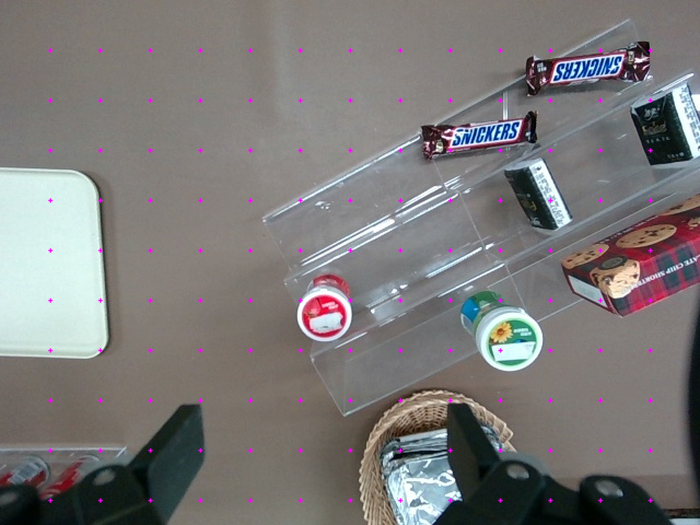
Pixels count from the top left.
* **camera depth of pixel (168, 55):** 21.2 inches.
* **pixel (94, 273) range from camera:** 22.9 inches.
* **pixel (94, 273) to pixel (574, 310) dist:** 25.4 inches.
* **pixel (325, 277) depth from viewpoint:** 18.6 inches.
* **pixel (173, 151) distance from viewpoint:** 21.9 inches.
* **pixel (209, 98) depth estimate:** 21.5 inches.
